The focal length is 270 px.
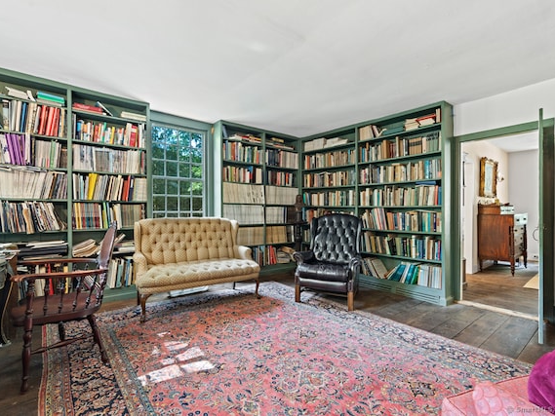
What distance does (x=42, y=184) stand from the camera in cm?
296

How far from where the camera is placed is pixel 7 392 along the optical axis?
170cm

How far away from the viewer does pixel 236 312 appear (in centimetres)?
294

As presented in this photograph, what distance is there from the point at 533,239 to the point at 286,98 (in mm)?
6381

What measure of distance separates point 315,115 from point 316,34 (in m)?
1.89

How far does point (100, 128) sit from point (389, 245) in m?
4.03

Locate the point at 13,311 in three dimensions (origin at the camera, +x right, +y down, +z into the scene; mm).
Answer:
(-1699, 666, 1806)

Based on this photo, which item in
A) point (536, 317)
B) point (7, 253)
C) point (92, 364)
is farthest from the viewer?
point (536, 317)

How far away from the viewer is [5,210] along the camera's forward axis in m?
2.77

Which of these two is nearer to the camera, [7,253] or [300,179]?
[7,253]

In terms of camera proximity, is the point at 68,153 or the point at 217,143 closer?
the point at 68,153

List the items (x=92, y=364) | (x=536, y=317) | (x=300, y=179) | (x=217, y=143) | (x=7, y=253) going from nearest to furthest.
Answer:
(x=92, y=364) < (x=7, y=253) < (x=536, y=317) < (x=217, y=143) < (x=300, y=179)

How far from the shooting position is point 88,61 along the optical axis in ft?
8.51

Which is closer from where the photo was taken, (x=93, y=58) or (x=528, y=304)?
(x=93, y=58)

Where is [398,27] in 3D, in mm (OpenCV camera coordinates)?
(886, -1318, 1963)

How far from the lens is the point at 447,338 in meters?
2.31

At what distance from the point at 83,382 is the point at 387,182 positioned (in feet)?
12.4

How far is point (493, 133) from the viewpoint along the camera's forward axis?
10.0 feet

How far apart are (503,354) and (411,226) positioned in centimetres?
178

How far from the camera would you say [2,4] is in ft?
6.14

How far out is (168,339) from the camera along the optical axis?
2329 millimetres

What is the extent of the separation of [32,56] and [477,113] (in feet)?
15.3

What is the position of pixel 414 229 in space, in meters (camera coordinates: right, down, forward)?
(1.82, 0.29, 3.57)
